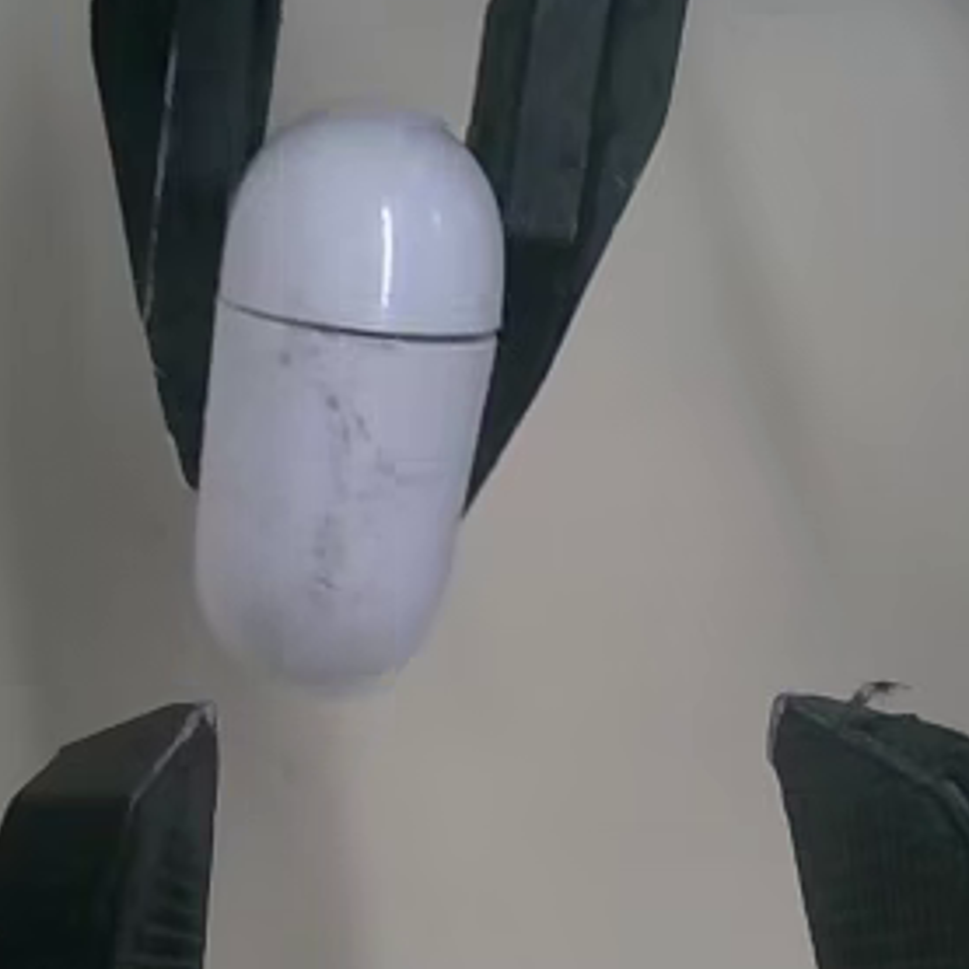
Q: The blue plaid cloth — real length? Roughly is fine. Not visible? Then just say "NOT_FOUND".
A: NOT_FOUND
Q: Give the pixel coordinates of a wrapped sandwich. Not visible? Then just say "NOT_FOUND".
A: NOT_FOUND
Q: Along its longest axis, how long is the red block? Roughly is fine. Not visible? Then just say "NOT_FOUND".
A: NOT_FOUND
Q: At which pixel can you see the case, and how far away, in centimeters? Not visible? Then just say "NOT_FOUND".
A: [344, 404], 10 centimeters
